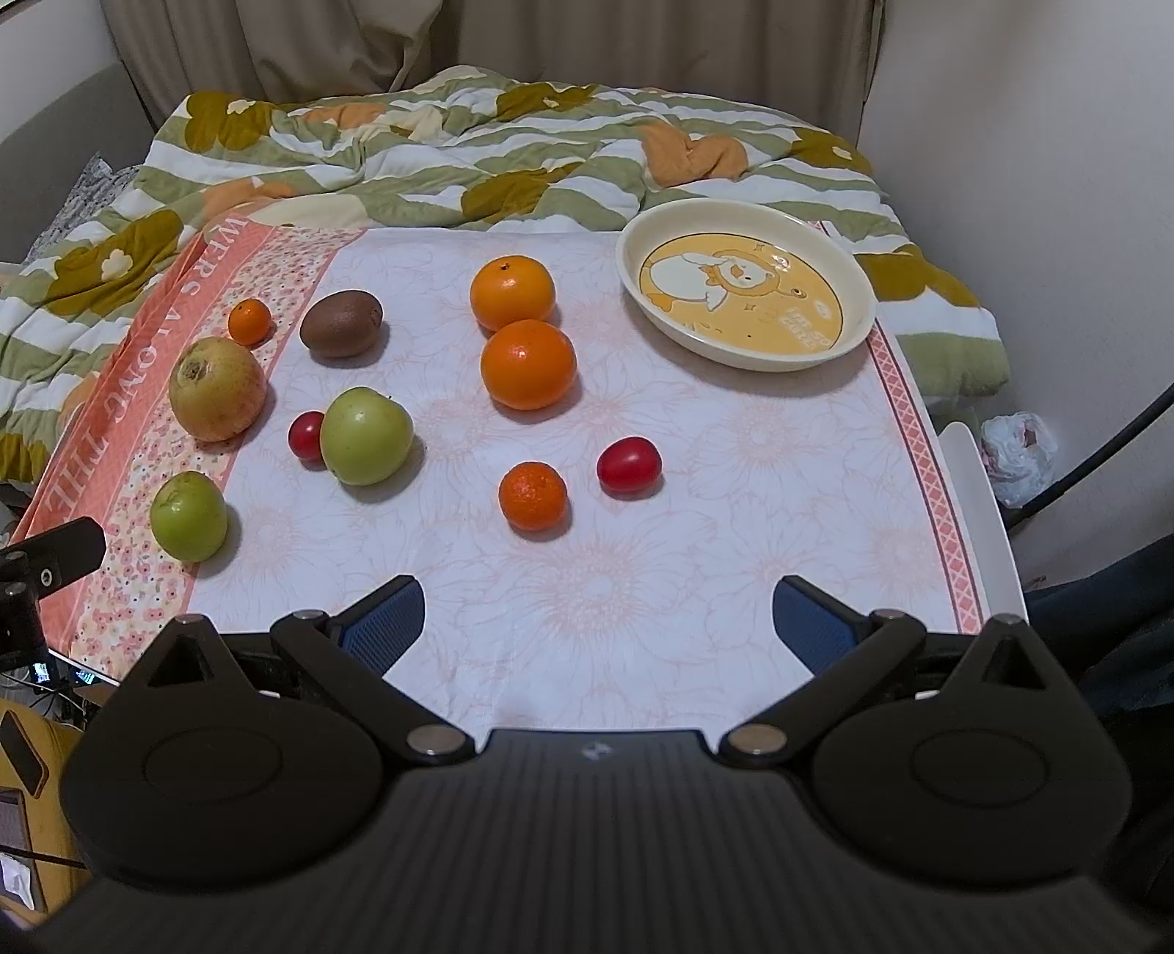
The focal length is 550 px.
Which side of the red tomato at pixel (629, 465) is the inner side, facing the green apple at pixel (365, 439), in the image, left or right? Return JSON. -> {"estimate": "left"}
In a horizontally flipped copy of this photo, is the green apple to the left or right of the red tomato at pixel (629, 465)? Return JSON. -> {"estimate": "right"}
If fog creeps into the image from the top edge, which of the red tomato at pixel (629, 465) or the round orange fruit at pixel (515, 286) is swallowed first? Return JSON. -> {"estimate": "the round orange fruit"}
